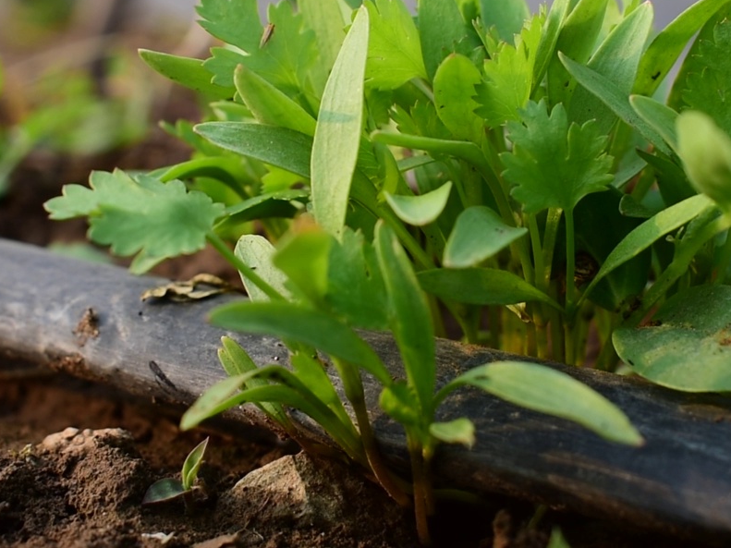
Prompt: How far is the green cilantro leaf located at x=138, y=216 from the rock in soil located at x=314, y=503? Use cm.
Response: Roughly 4.9 cm in a straight line.

Prompt: What's the z-distance of the rock in soil located at x=314, y=503 from the camera? Use cm.
Response: About 17.6 cm.

Prompt: the depth at the green cilantro leaf located at x=138, y=216? Use cm.
Response: Roughly 16.0 cm.

Prompt: Which lies at the greater depth: point x=79, y=290 or the plant stem located at x=368, y=432?
Response: Farther: point x=79, y=290

Prompt: Which of point x=13, y=397 or the rounded leaf located at x=716, y=340 is the shorter distance from the camera?
Response: It looks like the rounded leaf located at x=716, y=340 is nearer.

Prompt: depth of point x=138, y=355
Use cm.
Response: It's 19.5 cm away.

Prompt: Point x=526, y=448 is how far from the camera? Use cm.
Response: Its depth is about 16.1 cm.

Prompt: Measure how far the rounded leaf located at x=716, y=340 and the plant stem located at x=368, y=432 are from each other. Use cm.
Response: Estimated: 4.8 cm.

